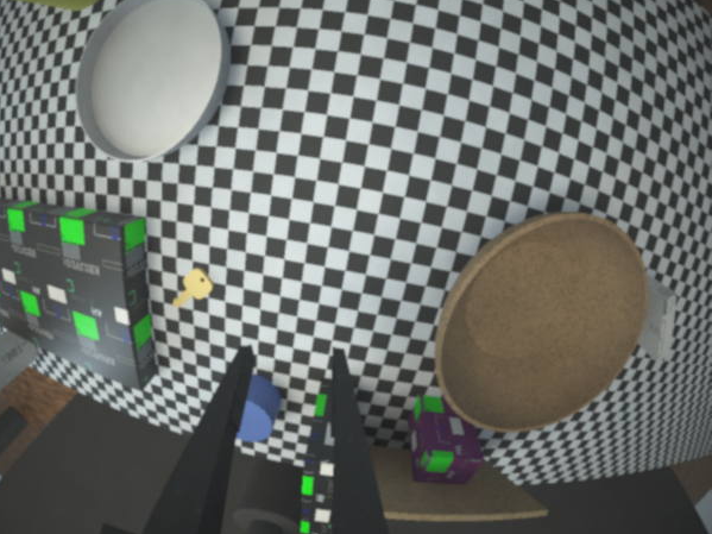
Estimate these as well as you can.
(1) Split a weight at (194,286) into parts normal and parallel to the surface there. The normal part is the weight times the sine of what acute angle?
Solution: Approximately 90 deg.
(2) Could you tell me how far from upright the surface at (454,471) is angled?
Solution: Approximately 90 deg.
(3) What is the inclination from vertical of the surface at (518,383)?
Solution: Approximately 37 deg.
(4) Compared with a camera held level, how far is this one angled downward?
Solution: Approximately 70 deg.
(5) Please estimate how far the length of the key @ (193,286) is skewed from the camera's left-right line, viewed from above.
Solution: Approximately 36 deg.
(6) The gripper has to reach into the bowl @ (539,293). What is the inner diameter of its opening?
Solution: Approximately 5.8 in.
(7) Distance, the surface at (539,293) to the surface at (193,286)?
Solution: Approximately 10.0 in.
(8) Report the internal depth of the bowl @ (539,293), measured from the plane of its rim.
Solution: Approximately 2.0 in.
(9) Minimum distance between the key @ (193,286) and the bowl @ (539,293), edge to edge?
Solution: Approximately 6.2 in.
